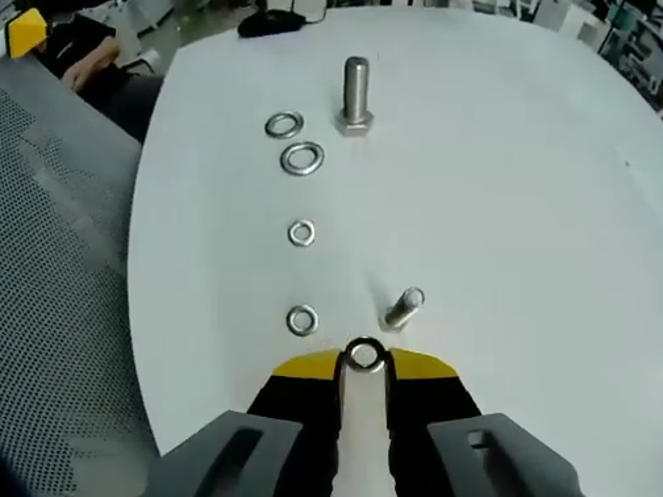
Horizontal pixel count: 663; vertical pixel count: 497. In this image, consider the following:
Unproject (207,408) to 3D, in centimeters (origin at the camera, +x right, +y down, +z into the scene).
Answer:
(-8.2, 10.5, 14.6)

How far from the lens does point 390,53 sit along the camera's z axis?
0.958 ft

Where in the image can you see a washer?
(365, 355)

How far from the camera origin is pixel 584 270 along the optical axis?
0.16m

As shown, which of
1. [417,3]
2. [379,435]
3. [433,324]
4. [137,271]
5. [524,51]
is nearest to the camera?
[379,435]

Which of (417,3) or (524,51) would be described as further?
(417,3)

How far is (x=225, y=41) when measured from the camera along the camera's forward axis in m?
0.34

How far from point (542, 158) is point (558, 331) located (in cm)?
17.5

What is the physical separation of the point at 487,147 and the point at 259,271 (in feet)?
0.73

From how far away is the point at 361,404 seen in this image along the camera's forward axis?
0.14 metres

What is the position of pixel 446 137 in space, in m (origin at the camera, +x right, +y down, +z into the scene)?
(0.104, -0.101, 0.223)

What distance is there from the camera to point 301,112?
244mm

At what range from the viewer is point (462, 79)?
0.27m

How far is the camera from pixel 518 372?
0.14 m

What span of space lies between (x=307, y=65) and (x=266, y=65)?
0.06m

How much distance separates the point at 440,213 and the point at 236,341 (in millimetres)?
167

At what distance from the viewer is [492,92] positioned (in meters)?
0.26

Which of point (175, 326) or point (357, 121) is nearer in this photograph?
point (175, 326)
